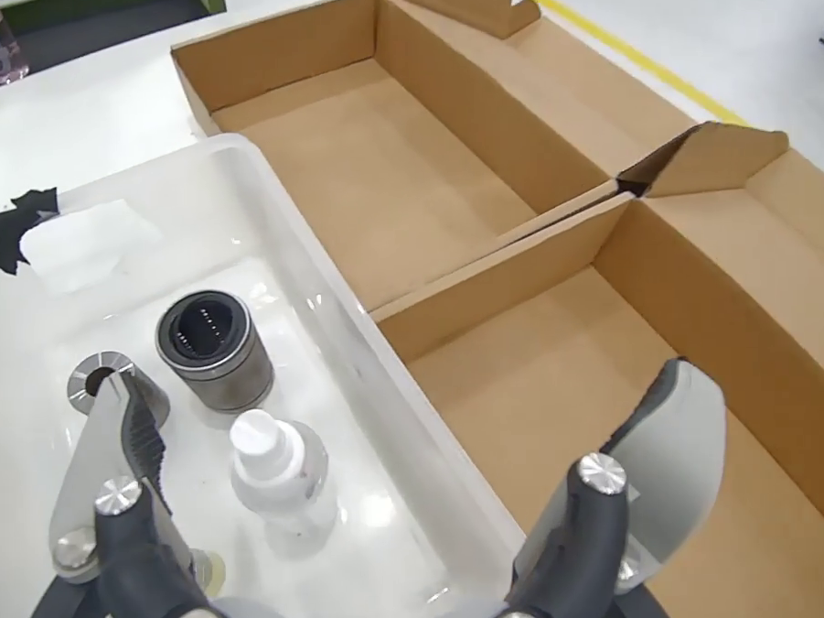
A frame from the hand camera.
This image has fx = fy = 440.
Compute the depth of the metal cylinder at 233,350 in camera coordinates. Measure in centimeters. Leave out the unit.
23.1
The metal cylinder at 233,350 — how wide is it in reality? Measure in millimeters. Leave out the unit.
47
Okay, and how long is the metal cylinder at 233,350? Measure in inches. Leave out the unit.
3.0
